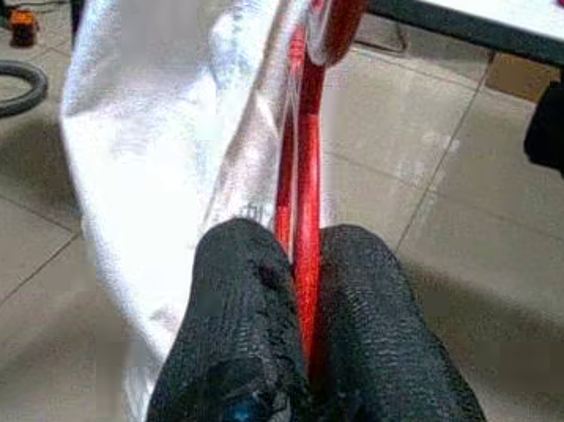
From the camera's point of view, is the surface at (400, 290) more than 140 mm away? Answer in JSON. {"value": false}
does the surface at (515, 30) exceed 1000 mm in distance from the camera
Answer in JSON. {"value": false}
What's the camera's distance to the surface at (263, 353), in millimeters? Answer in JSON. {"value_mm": 61}
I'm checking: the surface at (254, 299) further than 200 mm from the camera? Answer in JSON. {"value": false}
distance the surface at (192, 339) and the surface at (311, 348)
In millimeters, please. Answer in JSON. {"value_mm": 15}
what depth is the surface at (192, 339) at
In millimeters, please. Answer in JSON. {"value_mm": 66}
